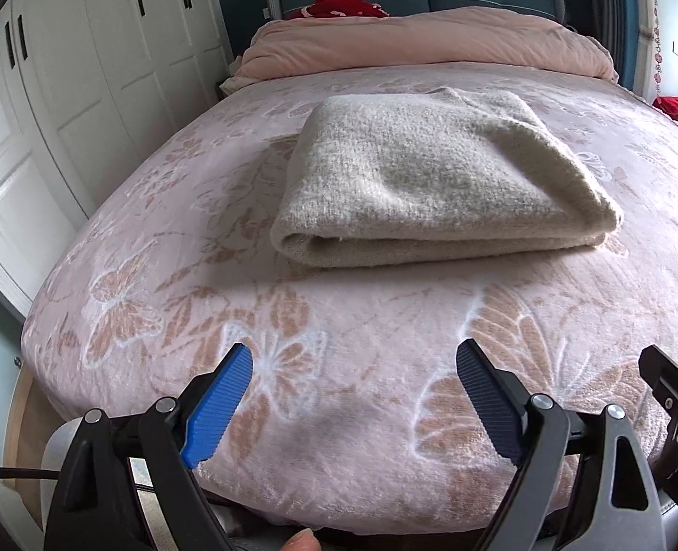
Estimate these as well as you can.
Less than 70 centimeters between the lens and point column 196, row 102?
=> No
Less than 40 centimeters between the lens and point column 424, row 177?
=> Yes
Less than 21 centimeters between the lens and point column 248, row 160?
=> No
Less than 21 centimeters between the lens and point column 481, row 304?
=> Yes
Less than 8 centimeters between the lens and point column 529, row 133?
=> No
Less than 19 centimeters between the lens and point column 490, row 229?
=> Yes
